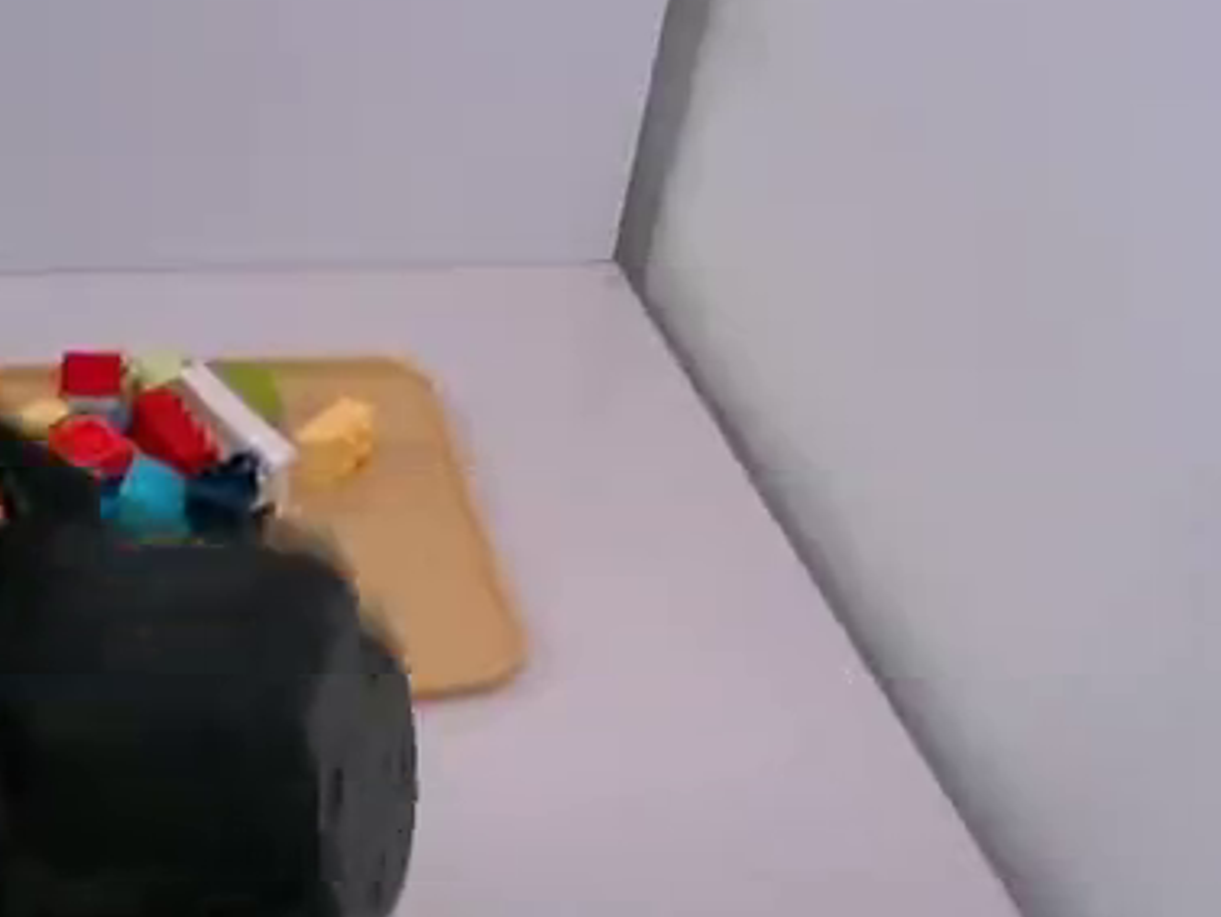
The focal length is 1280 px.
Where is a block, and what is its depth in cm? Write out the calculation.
Location: (338, 439)
Edge pixels: (335, 403), (335, 484)
Span in the image = 484 - 403 = 81 px
Actual span: about 4.4 cm
Distance from the camera = focal length * actual span / span in the image = 1280 * 4.4 / 81 = 69.5 cm
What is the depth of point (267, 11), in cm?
74.9
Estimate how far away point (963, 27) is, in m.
0.586
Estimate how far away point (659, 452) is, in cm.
76.6
